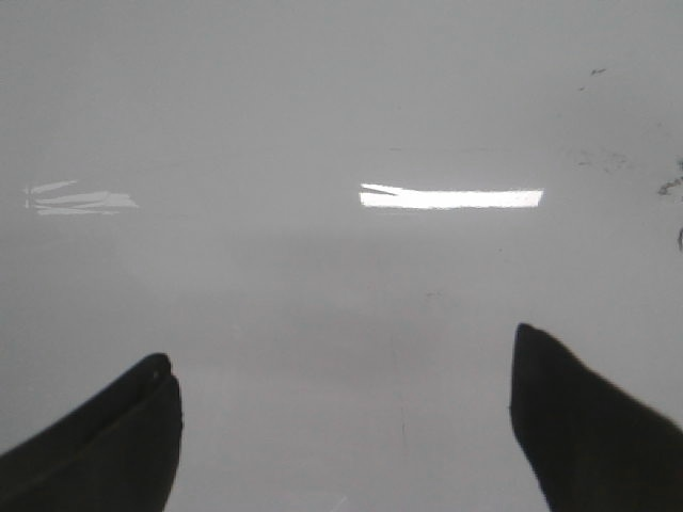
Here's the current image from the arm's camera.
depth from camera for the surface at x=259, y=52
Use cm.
37.7

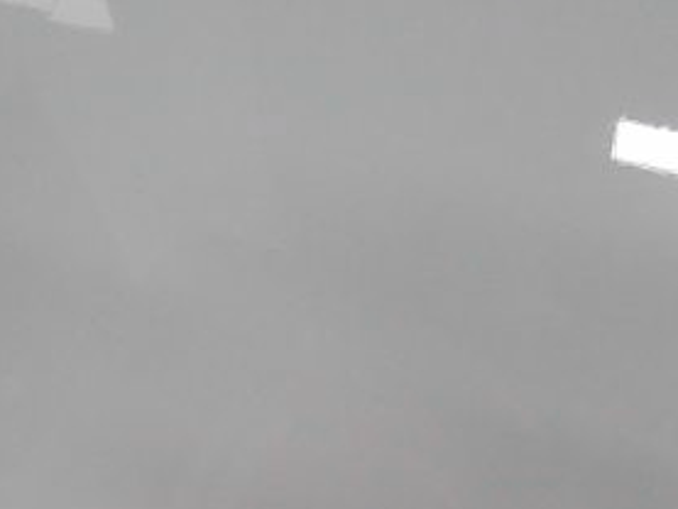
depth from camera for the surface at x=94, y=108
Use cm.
36.9

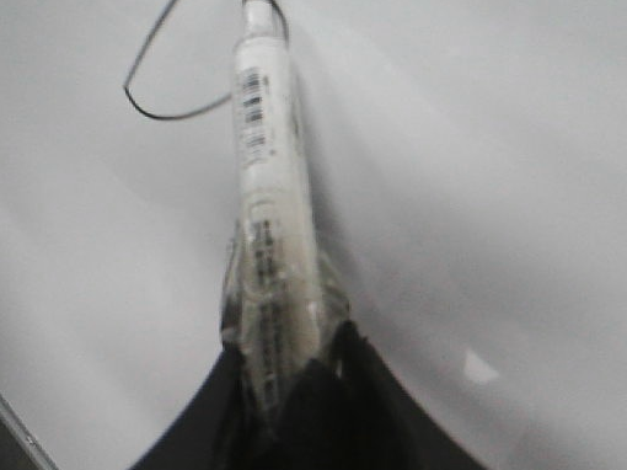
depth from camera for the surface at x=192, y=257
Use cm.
21.1

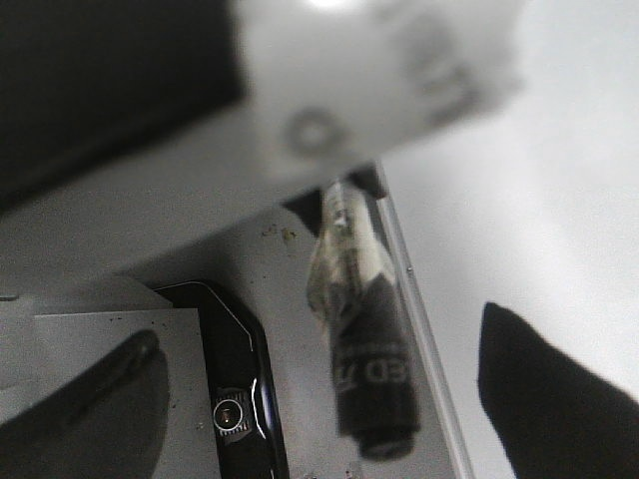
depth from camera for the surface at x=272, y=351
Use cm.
102.2

